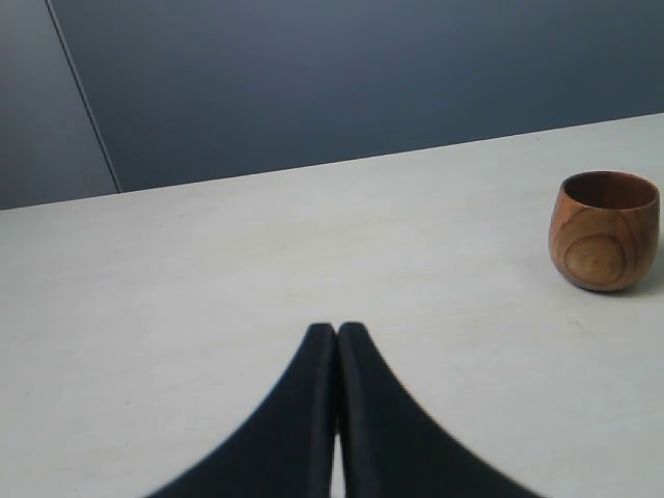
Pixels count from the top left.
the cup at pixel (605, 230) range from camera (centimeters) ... 36
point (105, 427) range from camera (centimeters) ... 34
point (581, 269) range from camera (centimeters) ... 39
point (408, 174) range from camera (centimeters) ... 63
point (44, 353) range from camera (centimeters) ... 42
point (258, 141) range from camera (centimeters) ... 92
